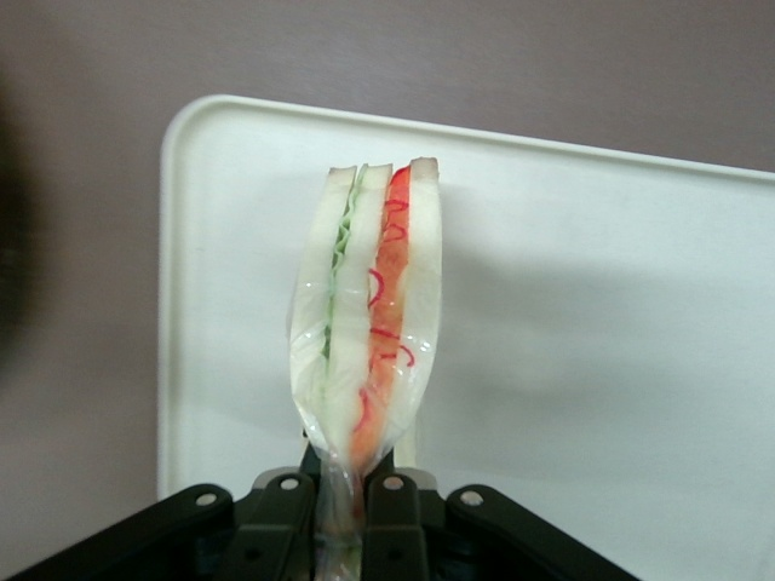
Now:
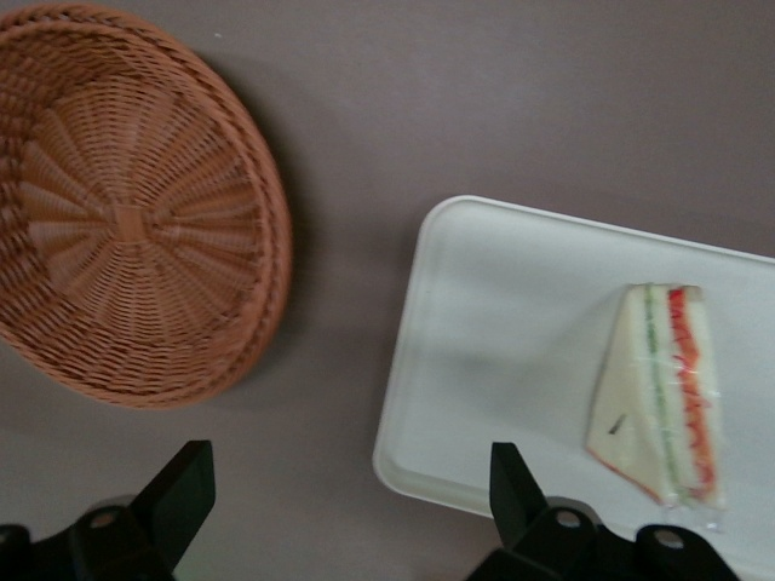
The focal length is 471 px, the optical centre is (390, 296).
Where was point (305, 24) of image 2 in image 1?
out of view
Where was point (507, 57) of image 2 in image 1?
out of view
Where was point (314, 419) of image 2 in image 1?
[84, 448]
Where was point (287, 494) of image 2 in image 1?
hidden
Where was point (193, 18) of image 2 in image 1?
out of view
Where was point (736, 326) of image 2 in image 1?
[623, 266]
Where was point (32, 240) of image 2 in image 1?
out of view
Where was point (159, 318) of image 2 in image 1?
out of view
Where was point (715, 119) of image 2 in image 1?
out of view
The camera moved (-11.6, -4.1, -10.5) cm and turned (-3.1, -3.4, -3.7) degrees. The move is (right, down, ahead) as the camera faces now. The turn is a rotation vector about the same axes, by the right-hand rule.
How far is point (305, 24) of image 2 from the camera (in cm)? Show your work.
Match in image 1: out of view, so can't triangulate
Depth by eye ≈ 32.7 cm
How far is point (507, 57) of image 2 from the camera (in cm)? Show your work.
Match in image 1: out of view, so can't triangulate
Depth by eye ≈ 31.3 cm
